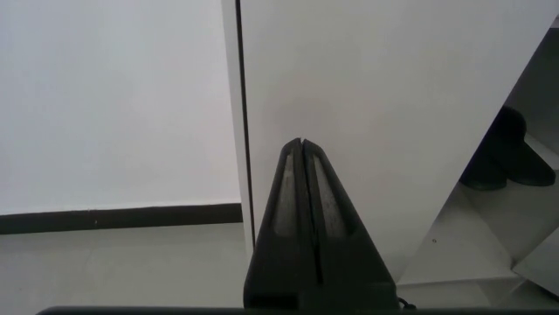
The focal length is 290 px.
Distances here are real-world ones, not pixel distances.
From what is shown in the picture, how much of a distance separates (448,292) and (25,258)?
3.120 ft

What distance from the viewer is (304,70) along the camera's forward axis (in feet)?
0.67

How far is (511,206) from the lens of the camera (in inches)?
20.75

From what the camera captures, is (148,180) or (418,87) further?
(148,180)

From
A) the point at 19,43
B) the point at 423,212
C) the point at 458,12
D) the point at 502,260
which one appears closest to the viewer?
the point at 458,12

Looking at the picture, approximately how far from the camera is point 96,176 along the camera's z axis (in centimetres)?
61.5

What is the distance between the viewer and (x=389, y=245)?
383mm

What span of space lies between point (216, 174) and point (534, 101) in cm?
60.4

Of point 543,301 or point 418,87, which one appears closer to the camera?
point 418,87

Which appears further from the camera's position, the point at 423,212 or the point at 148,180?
the point at 148,180

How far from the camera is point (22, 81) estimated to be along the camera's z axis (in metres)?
0.48

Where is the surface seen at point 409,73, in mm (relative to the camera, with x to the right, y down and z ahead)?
(100, -68, 218)

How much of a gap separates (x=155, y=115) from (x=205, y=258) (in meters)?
0.34

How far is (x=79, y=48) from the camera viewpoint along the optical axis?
1.477ft

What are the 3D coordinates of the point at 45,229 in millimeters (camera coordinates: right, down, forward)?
(-567, 166, 696)

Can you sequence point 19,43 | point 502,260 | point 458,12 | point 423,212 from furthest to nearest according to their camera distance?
point 502,260, point 19,43, point 423,212, point 458,12

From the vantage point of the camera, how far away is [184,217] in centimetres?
70.0

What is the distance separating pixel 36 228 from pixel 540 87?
1.08 metres

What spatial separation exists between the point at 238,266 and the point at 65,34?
539mm

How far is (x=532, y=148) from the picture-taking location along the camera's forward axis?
45.8cm

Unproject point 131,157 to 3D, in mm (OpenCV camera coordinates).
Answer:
(-302, -8, 590)

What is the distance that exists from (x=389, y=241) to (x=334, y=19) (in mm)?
299

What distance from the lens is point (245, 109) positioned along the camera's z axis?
0.713 feet
